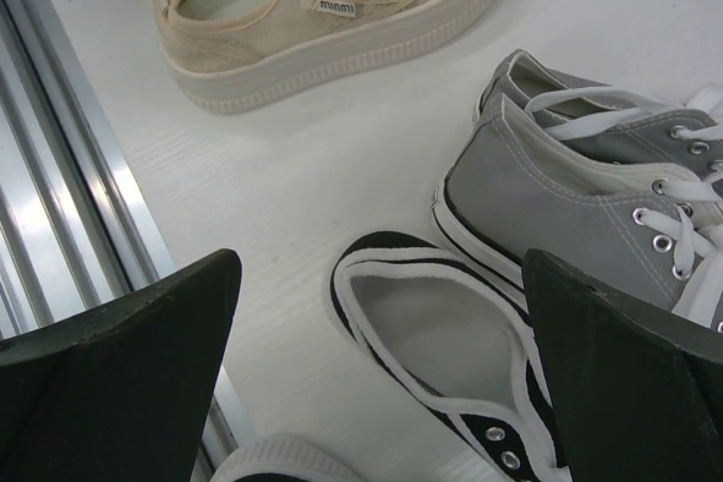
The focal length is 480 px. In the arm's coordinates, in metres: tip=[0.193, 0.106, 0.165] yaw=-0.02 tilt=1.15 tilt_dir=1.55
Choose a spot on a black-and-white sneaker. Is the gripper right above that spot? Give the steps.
Black-and-white sneaker: at (449, 335)
Going straight down, the gripper lands at: (380, 300)
Offset right in the image ≈ 0.041 m
Offset up in the image ≈ -0.020 m
Image right, in the arm's axes = (cos(yaw), sin(yaw)) = (cos(-0.02), sin(-0.02)) = (1.000, -0.020)
Image up, in the arm's axes = (-sin(yaw), cos(yaw)) = (0.020, 1.000)
Move = offset right × image right + offset up × image up = 0.041 × (1.000, -0.020) + (-0.020) × (0.020, 1.000) = (0.041, -0.021) m
Goal = tip + move = (0.193, 0.106) + (0.041, -0.021) = (0.234, 0.085) m
Length of the move = √(0.041² + (-0.021)²) = 0.046 m
Lined up (within 0.02 m)? 0.046 ≥ 0.02, so no
